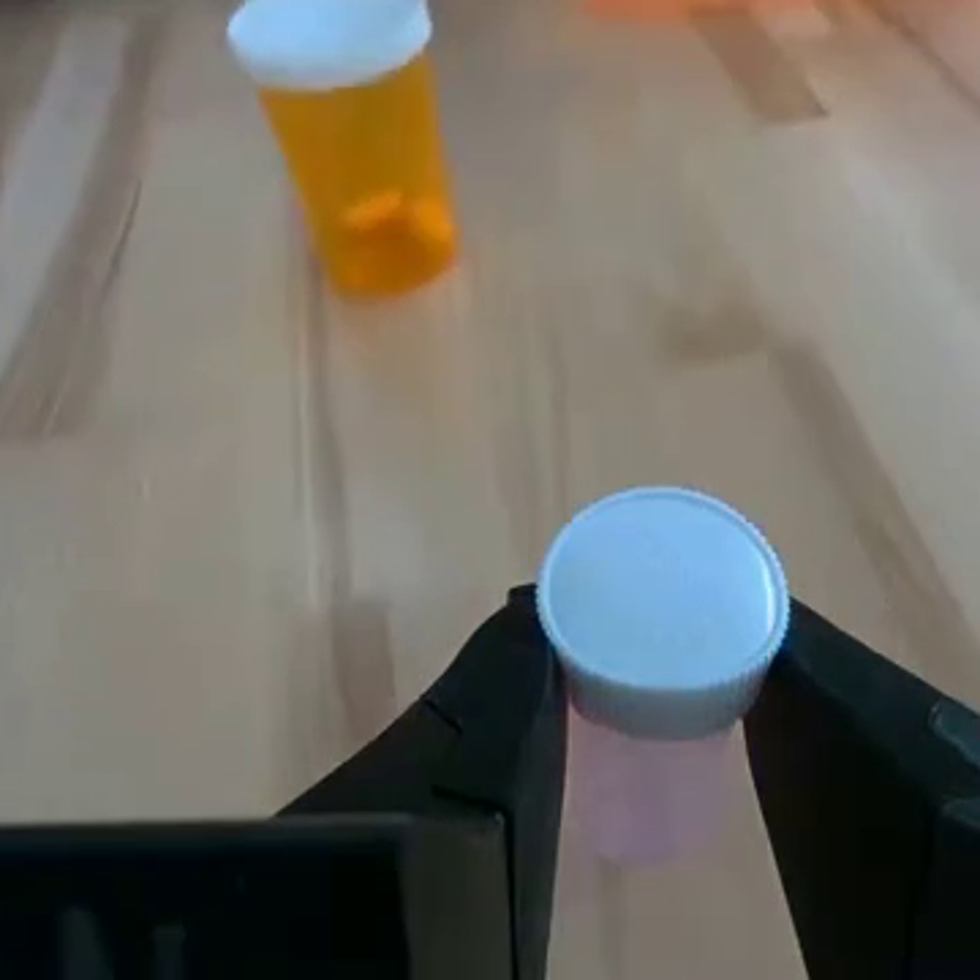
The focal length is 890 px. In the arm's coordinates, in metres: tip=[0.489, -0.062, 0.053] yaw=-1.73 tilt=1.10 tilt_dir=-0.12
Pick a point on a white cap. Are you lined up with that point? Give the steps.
White cap: at (662, 581)
Spot straight below the gripper: (673, 631)
Error right in the picture ≈ -0.001 m
Error up in the picture ≈ -0.006 m (as if seen from straight overhead; perspective puts the point's pixel above the landing spot)
Picture right, in the arm's axes = (cos(yaw), sin(yaw)) = (cos(-1.73), sin(-1.73)) = (-0.159, -0.987)
Picture up, in the arm's axes = (-sin(yaw), cos(yaw)) = (0.987, -0.159)
Move = error right * picture right + error up * picture up = -0.001 * (-0.159, -0.987) + (-0.006) * (0.987, -0.159) = (-0.006, 0.002) m
Goal = tip + move = (0.489, -0.062) + (-0.006, 0.002) = (0.483, -0.060) m
Length of the move = sqrt((-0.006)^2 + 0.002^2) = 0.006 m
Lined up (within 0.02 m)? 0.006 < 0.02, so yes
